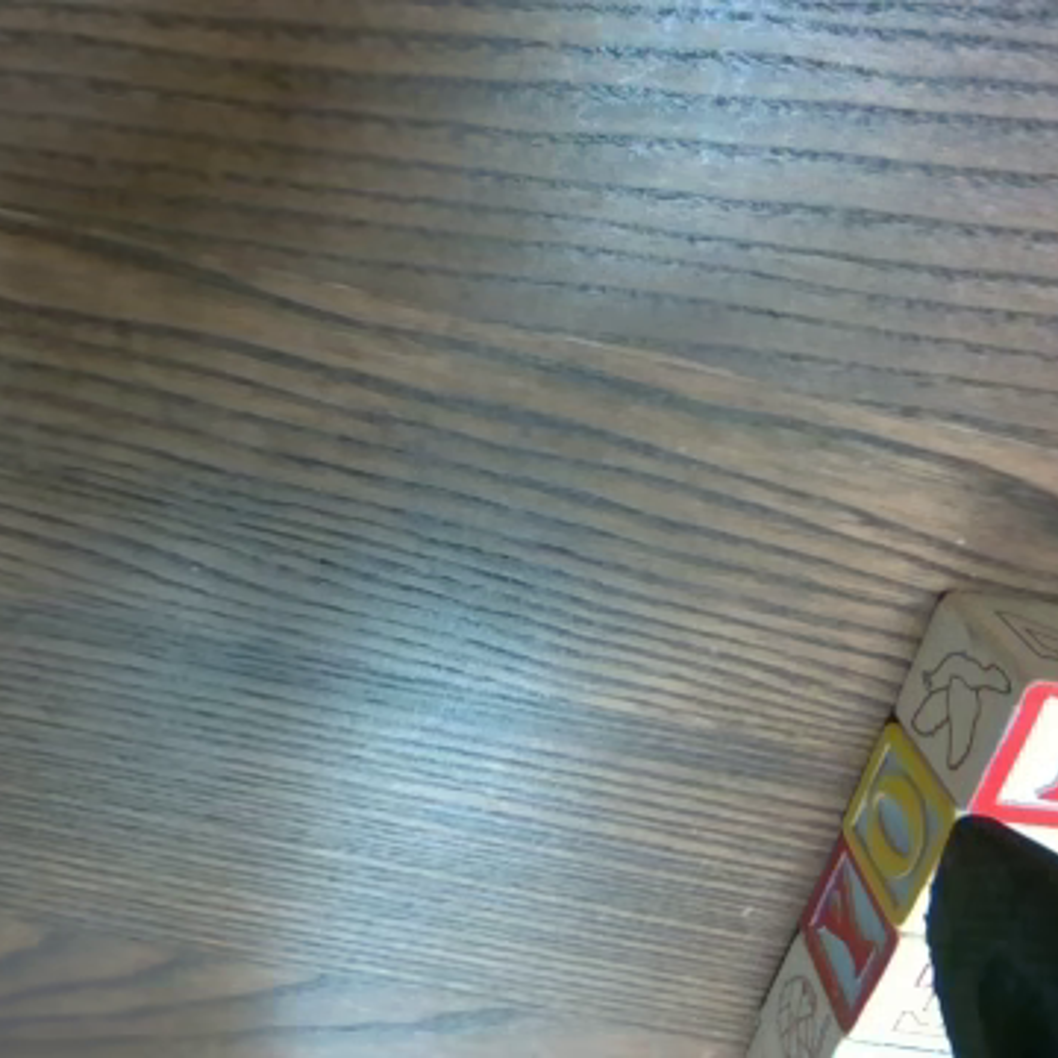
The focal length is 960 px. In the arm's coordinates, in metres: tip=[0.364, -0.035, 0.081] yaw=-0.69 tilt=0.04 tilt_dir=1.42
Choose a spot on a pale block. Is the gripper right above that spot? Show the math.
Pale block: pixel (1044, 718)
Going straight down, the gripper lands at: (423, 515)
Offset right in the picture ≈ 0.104 m
Offset up in the picture ≈ -0.022 m
Picture right, in the arm's axes = (cos(yaw), sin(yaw)) = (cos(-0.69), sin(-0.69)) = (0.771, -0.637)
Picture up, in the arm's axes = (-sin(yaw), cos(yaw)) = (0.637, 0.771)
Move = offset right × picture right + offset up × picture up = 0.104 × (0.771, -0.637) + (-0.022) × (0.637, 0.771) = (0.066, -0.083) m
Target = tip + move = (0.364, -0.035) + (0.066, -0.083) = (0.430, -0.118) m
Distance to move = √(0.066² + (-0.083)²) = 0.106 m
Lined up (within 0.02 m)? 0.106 ≥ 0.02, so no
